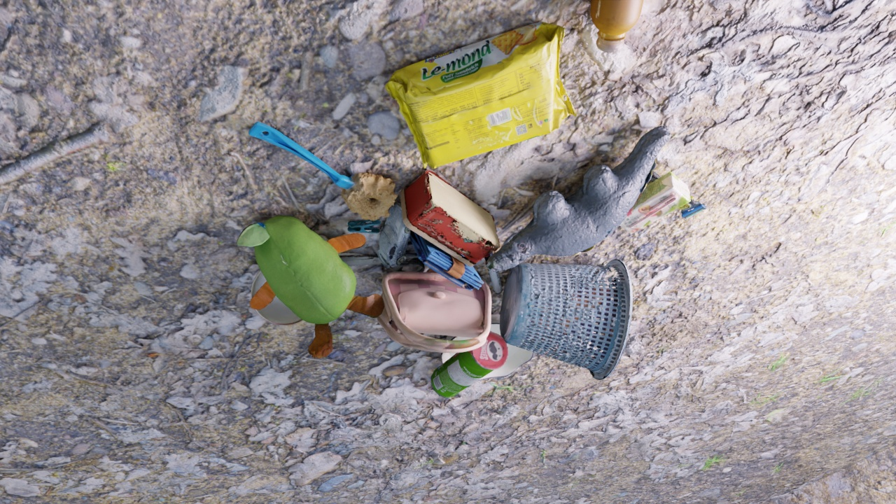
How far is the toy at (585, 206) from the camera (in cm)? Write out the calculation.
Edges: (487, 265), (654, 167)
Physical size across the line of sight ≈ 31.8 cm
Apparent size = √((654 − 487)² + (265 − 167)²) = 194 px
Focal length ≈ 640 px
Distance from the camera = focal length × physical size / apparent size = 640 × 31.8 / 194 = 104.9 cm
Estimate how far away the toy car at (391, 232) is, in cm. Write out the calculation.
Edges: (399, 204), (388, 269)
Physical size across the line of sight ≈ 10.9 cm
Apparent size = √((399 − 388)² + (269 − 204)²) = 66 px
Distance from the camera = focal length × physical size / apparent size = 640 × 10.9 / 66 = 105.7 cm
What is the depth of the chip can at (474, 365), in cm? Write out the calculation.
Edges: (431, 388), (506, 343)
Physical size across the line of sight ≈ 16.8 cm
Apparent size = √((506 − 431)² + (388 − 343)²) = 87 px
Distance from the camera = focal length × physical size / apparent size = 640 × 16.8 / 87 = 123.6 cm
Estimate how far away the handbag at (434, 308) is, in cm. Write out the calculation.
Edges: (377, 318), (491, 318)
Physical size across the line of sight ≈ 18.9 cm
Apparent size = 491 − 377 = 114 px
Distance from the camera = focal length × physical size / apparent size = 640 × 18.9 / 114 = 106.1 cm
